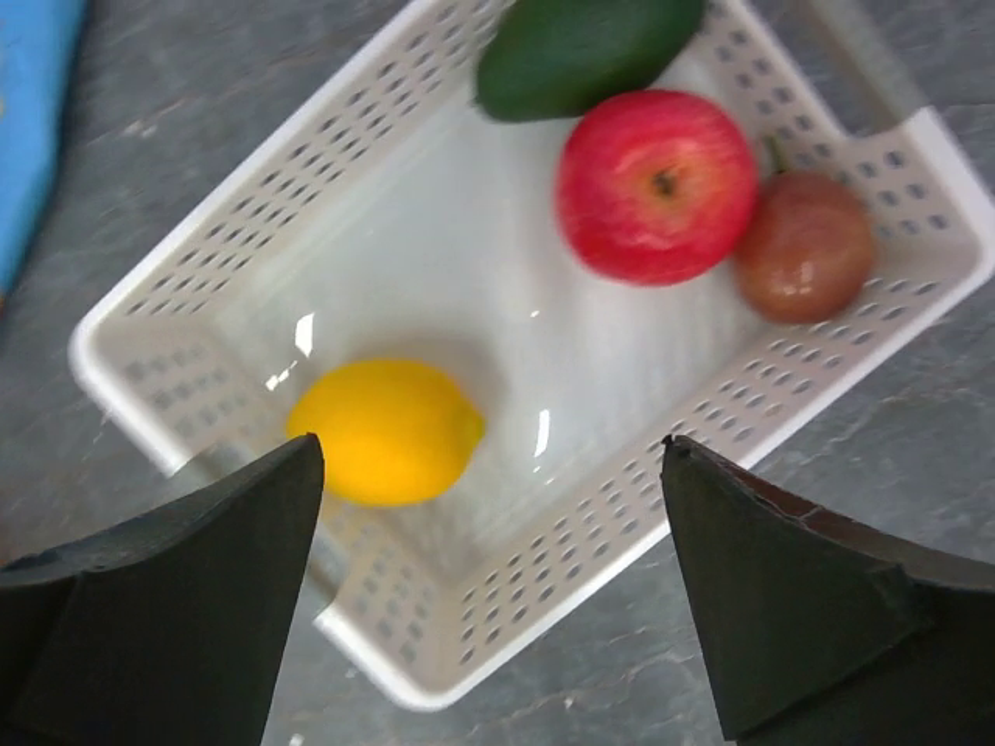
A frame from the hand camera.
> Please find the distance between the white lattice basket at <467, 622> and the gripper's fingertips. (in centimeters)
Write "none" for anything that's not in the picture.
About 16.4 cm.
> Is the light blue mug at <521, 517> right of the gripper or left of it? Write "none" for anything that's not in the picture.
none
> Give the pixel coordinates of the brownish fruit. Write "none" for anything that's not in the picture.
<806, 247>
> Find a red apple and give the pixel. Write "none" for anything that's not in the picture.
<655, 187>
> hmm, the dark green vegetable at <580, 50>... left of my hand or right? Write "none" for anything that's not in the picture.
Right, judging by the image.
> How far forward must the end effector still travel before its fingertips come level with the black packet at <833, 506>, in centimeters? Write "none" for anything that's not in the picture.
none
